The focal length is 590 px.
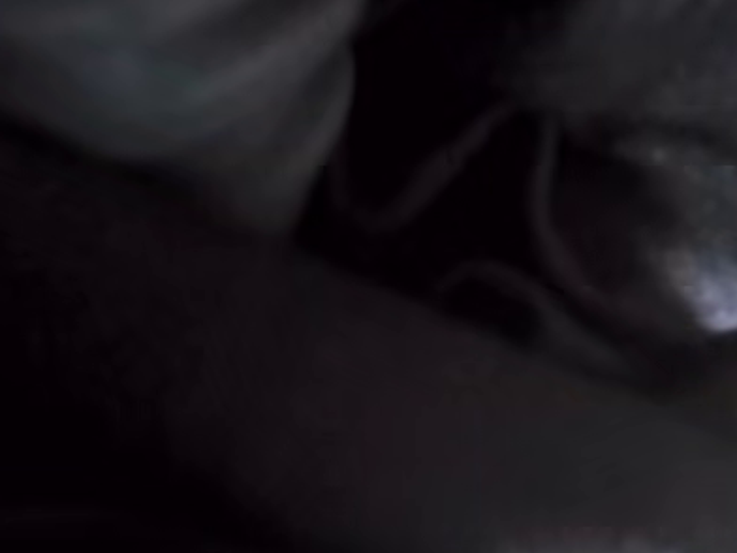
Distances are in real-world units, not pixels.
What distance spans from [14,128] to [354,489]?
53 millimetres

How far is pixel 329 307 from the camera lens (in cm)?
7.2

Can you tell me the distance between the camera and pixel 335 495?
61 mm

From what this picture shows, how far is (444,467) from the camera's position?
6.7 centimetres

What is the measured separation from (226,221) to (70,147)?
0.018 m

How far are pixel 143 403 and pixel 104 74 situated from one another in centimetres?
3.3

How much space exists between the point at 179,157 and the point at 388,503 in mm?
45

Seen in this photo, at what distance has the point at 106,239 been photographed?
0.065m

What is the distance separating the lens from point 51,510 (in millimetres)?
55

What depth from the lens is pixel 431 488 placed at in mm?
66

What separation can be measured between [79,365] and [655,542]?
70mm

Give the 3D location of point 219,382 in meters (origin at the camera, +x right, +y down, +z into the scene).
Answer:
(-0.015, 0.011, 0.062)

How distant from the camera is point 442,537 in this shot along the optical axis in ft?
0.209

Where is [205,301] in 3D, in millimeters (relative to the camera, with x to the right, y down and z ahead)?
(-17, 3, 66)

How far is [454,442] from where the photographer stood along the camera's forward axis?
0.069m

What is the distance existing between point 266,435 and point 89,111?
3.9 centimetres

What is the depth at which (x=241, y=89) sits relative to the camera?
0.219ft

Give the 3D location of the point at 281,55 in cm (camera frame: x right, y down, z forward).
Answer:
(-0.9, -2.4, 6.7)
